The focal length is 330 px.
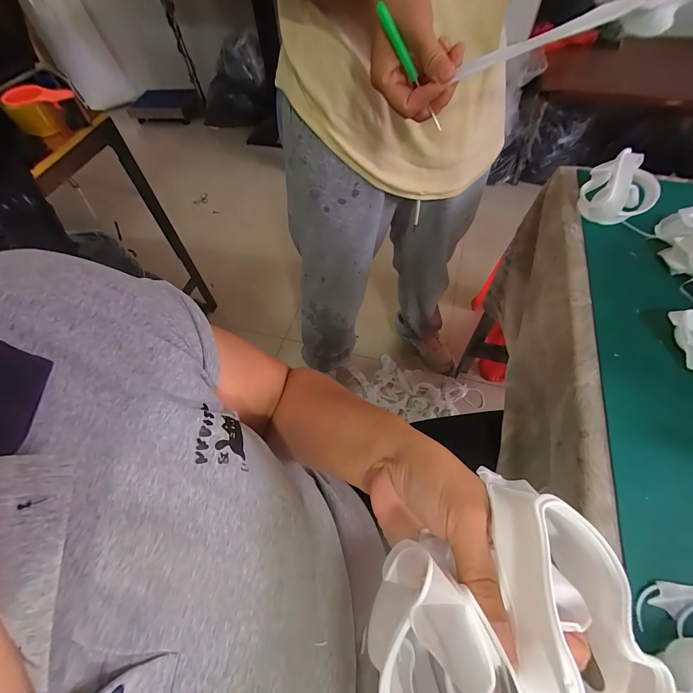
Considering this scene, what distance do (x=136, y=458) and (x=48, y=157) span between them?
850mm

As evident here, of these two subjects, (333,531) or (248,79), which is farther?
(248,79)

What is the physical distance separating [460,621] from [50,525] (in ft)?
0.554

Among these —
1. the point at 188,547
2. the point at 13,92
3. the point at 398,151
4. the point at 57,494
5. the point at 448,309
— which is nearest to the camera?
the point at 57,494

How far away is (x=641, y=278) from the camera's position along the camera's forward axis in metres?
0.424

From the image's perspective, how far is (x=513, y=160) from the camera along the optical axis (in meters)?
1.901

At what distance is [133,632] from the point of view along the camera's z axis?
0.142 metres

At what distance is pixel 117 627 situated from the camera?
0.138 metres

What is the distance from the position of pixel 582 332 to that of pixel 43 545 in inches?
18.60

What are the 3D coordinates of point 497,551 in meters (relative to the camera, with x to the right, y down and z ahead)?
(0.080, 0.109, 0.176)

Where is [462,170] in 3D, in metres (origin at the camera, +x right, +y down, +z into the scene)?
(0.184, -0.278, 0.524)

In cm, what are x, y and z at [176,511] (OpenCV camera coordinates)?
(-9.0, 8.7, 17.6)

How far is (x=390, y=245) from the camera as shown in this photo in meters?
1.068

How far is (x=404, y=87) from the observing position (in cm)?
32.1

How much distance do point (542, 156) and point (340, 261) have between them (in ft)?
6.707

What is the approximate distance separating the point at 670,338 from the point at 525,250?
32.5 centimetres

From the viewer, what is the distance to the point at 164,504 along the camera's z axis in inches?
6.82

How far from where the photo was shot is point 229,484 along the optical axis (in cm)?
20.2

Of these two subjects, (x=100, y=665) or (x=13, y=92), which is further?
(x=13, y=92)

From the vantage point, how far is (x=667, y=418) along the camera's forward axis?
0.333 m

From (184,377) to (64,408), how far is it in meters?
0.063

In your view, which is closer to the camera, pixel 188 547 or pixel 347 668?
pixel 188 547

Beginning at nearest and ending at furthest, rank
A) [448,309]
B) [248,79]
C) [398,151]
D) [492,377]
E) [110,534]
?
[110,534] < [398,151] < [492,377] < [448,309] < [248,79]
